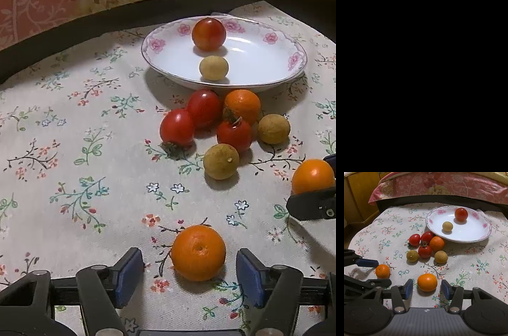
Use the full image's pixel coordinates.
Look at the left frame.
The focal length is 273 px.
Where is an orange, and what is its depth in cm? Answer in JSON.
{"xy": [198, 252], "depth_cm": 14.0}
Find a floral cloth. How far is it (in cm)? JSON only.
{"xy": [46, 164], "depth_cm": 21.1}
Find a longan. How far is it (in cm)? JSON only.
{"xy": [213, 68], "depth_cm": 24.9}
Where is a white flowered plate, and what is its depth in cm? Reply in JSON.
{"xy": [279, 55], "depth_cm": 28.6}
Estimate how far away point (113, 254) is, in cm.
16.7
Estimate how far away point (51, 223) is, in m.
0.18
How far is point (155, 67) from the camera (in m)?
0.23
